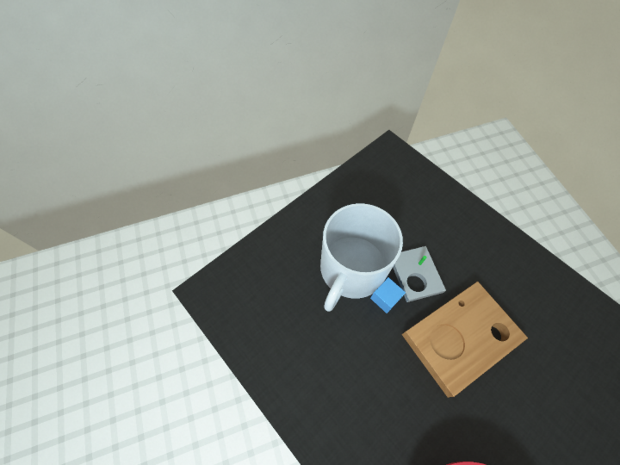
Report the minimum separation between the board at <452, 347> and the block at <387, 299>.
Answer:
30 mm.
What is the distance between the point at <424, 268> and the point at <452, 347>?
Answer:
100 mm.
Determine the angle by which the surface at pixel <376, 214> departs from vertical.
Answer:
1 degree.
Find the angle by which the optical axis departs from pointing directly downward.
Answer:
27 degrees.
